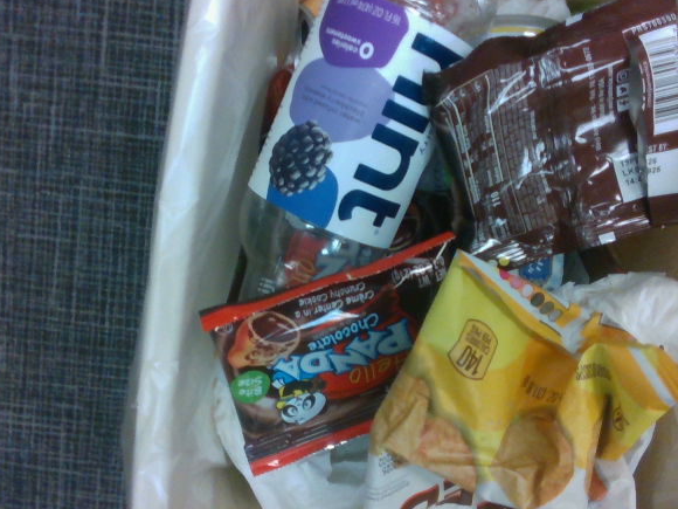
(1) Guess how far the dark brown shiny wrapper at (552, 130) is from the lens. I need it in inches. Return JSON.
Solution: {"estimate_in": 9}
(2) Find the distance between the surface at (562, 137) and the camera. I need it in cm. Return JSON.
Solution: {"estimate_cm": 22}
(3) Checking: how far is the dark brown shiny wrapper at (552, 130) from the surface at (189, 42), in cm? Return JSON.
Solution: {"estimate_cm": 11}
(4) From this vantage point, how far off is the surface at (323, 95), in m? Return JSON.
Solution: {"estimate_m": 0.23}
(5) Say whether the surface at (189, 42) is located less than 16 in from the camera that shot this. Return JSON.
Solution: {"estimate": true}
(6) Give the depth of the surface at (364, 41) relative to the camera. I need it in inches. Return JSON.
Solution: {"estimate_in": 9}
